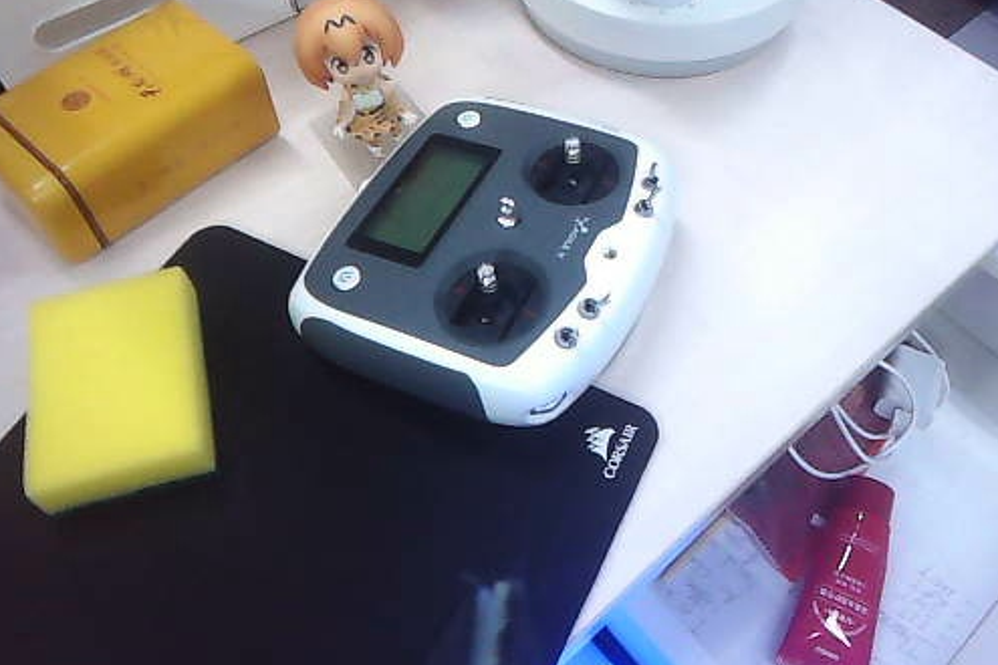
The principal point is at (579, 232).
What move, in m along the camera axes (x right, y forward, z up), would bring the gripper's fingertips exactly to the sponge?
[-0.197, 0.311, -0.031]
Determine where the small figurine lies with respect to the gripper's fingertips, reporting x, y, z in m with camera axes x right, y forward, z up.
[-0.107, 0.388, 0.125]
